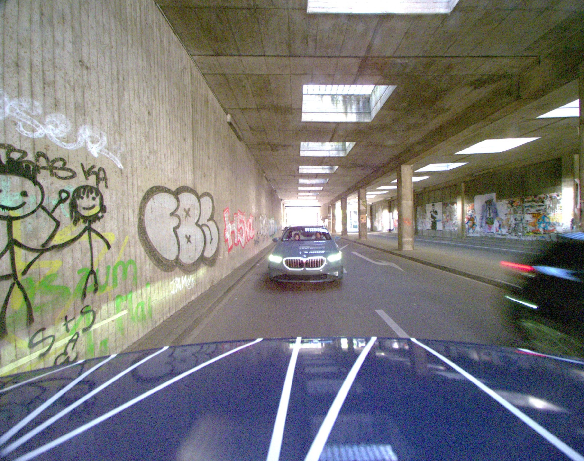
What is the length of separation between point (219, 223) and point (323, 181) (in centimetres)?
1373

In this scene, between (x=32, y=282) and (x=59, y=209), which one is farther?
(x=59, y=209)

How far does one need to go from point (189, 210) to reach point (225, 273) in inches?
99.1

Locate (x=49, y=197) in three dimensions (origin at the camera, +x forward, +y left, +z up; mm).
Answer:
(1993, 2100, 286)

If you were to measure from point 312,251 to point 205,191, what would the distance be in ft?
9.73

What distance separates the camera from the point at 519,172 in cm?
1271

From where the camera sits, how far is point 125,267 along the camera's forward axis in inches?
111

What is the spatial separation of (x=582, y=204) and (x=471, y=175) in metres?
15.5

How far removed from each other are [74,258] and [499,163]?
1827 centimetres

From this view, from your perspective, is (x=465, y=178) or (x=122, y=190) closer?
(x=122, y=190)

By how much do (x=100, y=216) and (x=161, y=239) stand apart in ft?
3.68

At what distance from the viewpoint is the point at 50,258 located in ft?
6.50

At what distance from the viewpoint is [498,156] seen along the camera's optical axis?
11.1 m

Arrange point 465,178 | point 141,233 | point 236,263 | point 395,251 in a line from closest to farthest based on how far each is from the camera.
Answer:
point 141,233, point 236,263, point 395,251, point 465,178

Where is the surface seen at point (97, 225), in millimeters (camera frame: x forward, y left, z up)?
(2449, 2086, 54)

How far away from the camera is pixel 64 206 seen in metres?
2.11

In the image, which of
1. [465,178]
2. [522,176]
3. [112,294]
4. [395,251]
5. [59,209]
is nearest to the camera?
[59,209]

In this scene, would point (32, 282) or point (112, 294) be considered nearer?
point (32, 282)

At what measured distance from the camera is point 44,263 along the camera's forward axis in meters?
1.93

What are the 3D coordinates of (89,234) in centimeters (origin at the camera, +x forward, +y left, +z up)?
(237, 209, -4)

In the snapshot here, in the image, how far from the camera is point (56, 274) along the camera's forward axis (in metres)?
2.04

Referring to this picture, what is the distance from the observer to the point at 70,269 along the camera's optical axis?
216 cm

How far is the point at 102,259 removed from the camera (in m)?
2.52
